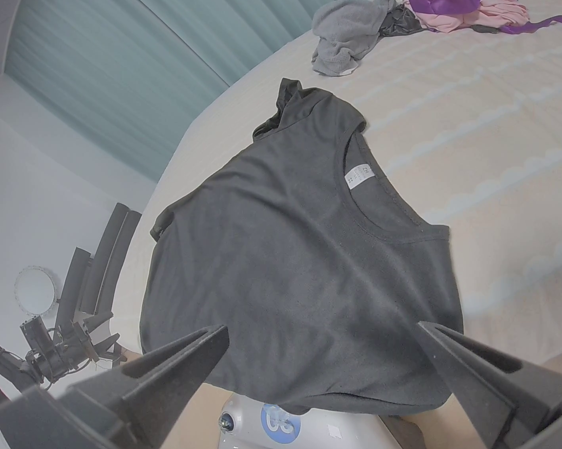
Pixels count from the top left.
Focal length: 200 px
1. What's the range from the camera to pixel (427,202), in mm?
150 mm
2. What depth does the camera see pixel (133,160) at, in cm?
216.3 cm
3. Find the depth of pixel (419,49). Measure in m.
0.242 m
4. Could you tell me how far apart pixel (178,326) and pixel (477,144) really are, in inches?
18.7 in
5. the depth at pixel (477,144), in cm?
13.2 cm
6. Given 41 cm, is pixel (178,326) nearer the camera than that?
Yep
